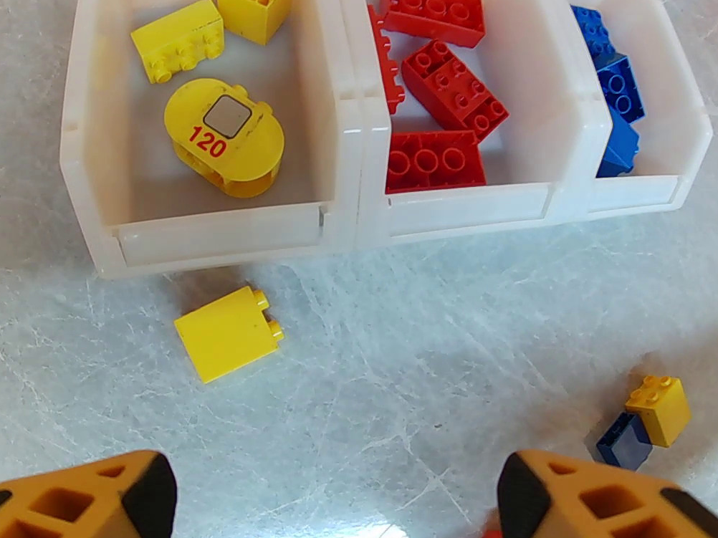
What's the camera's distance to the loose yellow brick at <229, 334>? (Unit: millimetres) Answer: 208 millimeters
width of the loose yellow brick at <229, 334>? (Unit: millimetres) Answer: 40 millimeters
